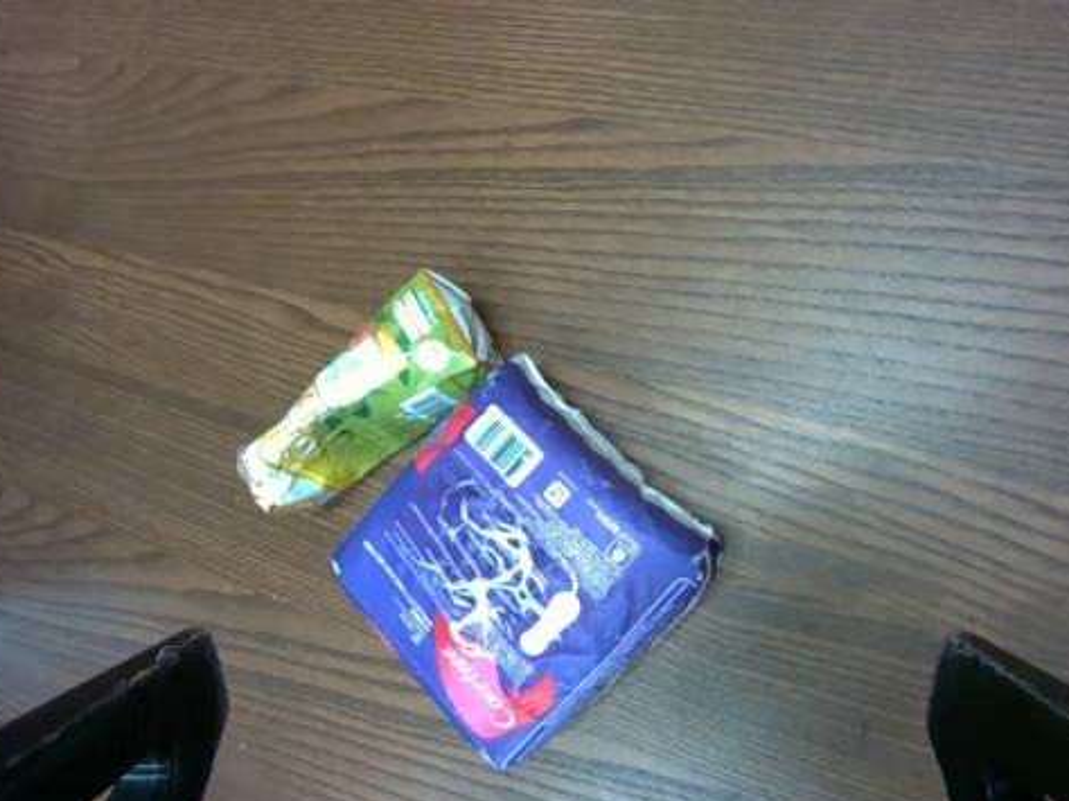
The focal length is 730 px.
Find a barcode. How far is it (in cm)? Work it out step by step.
Position in the image: (497, 438)
Edge pixels: (478, 420), (529, 471)
Size in the image = sqrt((529 - 478)^2 + (471 - 420)^2) = 72 px
Real size ≈ 3.0 cm
Depth = focal length * real size / size in the image = 730 * 3.0 / 72 = 30.4 cm
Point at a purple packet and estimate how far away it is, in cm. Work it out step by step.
Position in the image: (522, 562)
Edge pixels: (407, 662), (625, 460)
Size in the image = sqrt((625 - 407)^2 + (662 - 460)^2) = 297 px
Real size ≈ 12.4 cm
Depth = focal length * real size / size in the image = 730 * 12.4 / 297 = 30.5 cm
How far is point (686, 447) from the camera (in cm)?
33.5
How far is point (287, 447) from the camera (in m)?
0.35
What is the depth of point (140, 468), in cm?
43.6
